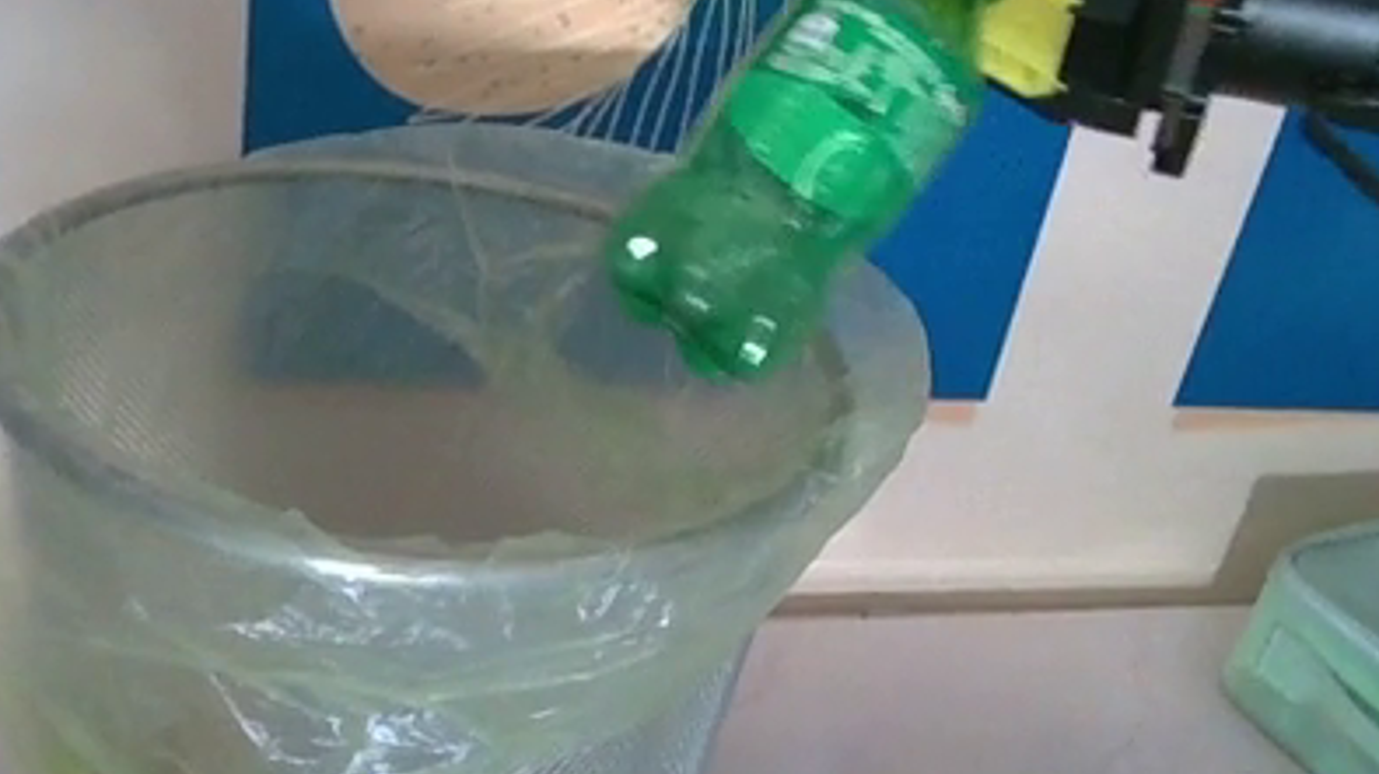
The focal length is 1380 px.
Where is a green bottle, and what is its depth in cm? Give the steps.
Position in the image: (855, 96)
Endpoints: (728, 80), (897, 216)
Apparent size = sqrt((897 - 728)^2 + (216 - 80)^2) = 217 px
Physical size: about 5.8 cm
Depth = focal length * physical size / apparent size = 1380 * 5.8 / 217 = 36.9 cm
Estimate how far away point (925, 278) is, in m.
0.731
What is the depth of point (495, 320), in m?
0.544
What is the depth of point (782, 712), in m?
0.709
